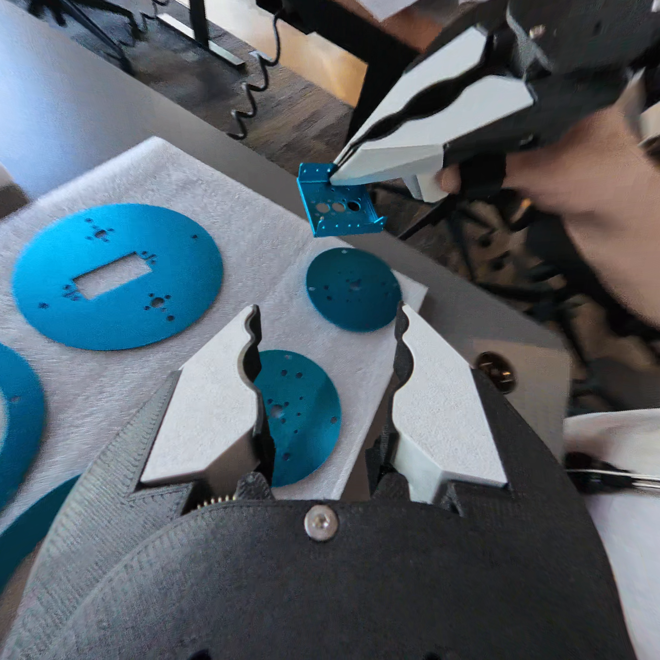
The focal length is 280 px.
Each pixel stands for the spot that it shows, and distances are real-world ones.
Query: How far is the point at x=69, y=510 away from the point at x=272, y=133?
Result: 175.1 centimetres
Query: The point at x=326, y=351: more than 36 centimetres from the lens or not?
Result: no
Query: Now determine: the point at x=406, y=272 or the point at x=359, y=529, which is farther from the camera?
Result: the point at x=406, y=272
Query: So how far away from us is the point at x=634, y=27 in this picture?
Result: 11.5 centimetres
Query: Okay, how far behind the point at x=69, y=510 does the point at x=272, y=133 sit?
Result: 137.8 centimetres
